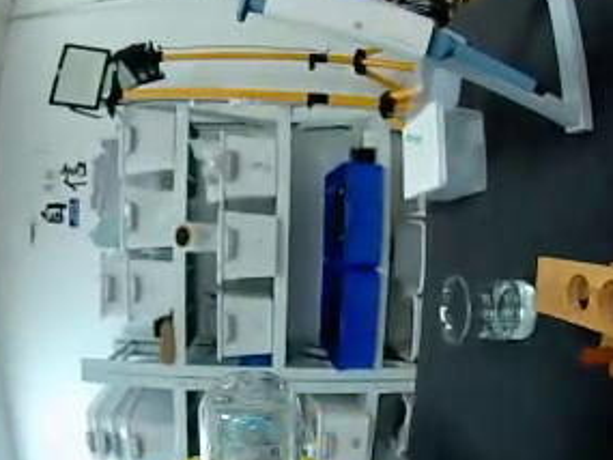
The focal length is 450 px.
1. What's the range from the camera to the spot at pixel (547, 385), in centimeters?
About 35.9 cm
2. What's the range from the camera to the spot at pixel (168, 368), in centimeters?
About 178.3 cm
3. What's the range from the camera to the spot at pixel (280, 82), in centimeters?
About 230.8 cm
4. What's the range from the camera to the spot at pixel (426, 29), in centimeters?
About 25.6 cm
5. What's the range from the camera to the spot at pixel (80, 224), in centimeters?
About 227.1 cm
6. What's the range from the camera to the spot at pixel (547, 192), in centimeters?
About 38.7 cm
